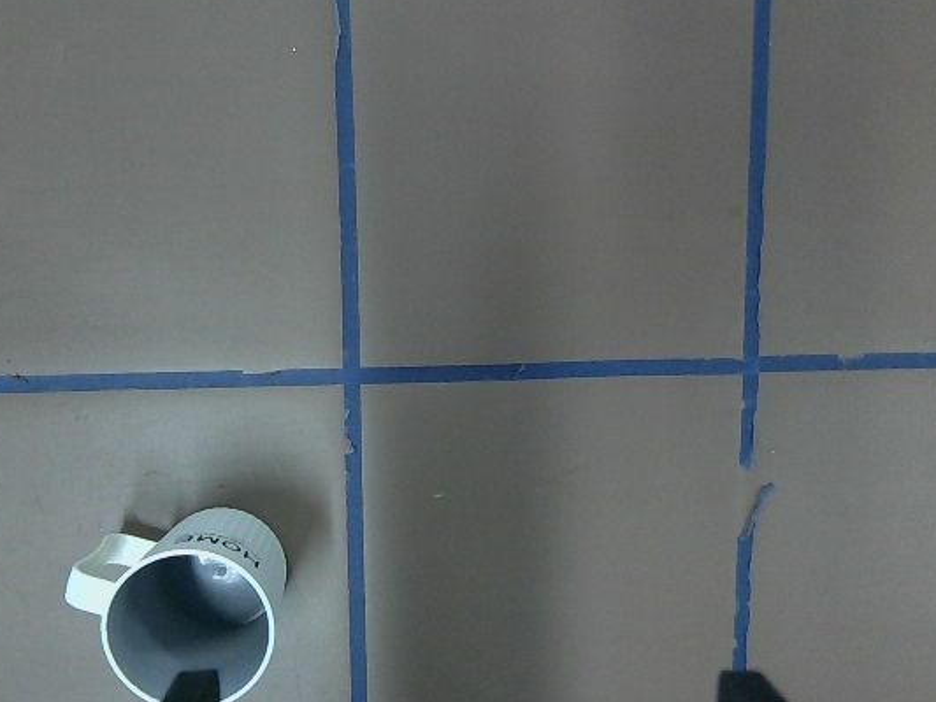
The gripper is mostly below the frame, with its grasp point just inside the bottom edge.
how far forward must the claw go to be level with the handle
I need it in centimetres. -> 24.7 cm
Along the gripper's forward direction, how far do the fingertips have left to the cup, in centimetres? -> 32.3 cm
In this wrist-cam shot, is the handle on the left or the right side of the fingers? -> left
